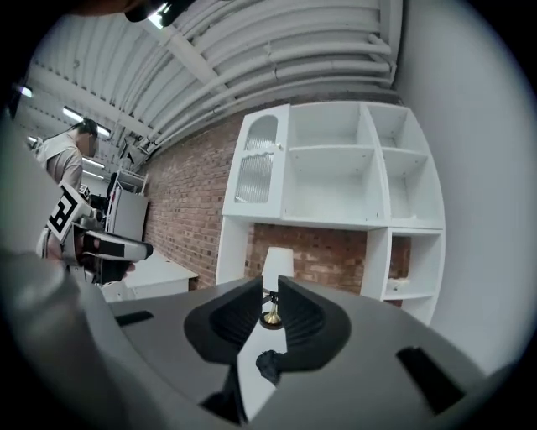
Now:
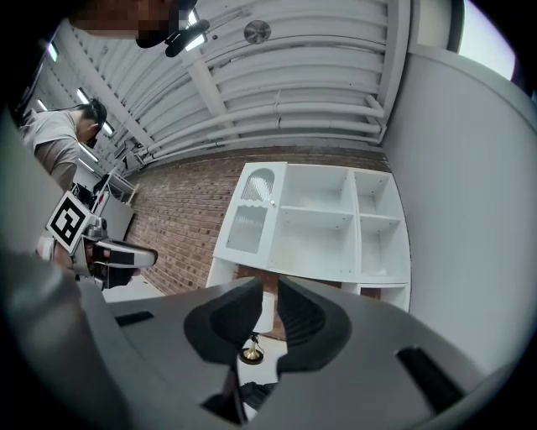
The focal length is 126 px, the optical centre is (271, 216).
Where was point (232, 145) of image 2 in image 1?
[230, 110]
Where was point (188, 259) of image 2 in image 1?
[204, 229]
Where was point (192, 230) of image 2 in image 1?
[204, 201]
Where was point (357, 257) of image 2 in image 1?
[384, 195]
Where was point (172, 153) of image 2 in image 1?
[172, 134]
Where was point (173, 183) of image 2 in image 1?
[179, 162]
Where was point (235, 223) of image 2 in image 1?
[241, 177]
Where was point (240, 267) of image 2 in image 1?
[255, 228]
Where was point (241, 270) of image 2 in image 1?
[256, 231]
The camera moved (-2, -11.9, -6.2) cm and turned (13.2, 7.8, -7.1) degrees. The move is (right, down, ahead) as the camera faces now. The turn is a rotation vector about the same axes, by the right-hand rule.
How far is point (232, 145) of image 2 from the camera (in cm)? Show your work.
Match in image 1: (230, 110)
Lens distortion: too large to triangulate
Estimated depth: about 150.5 cm
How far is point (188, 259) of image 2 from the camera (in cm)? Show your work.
Match in image 1: (204, 229)
Lens distortion: too large to triangulate
Estimated depth: about 100.4 cm
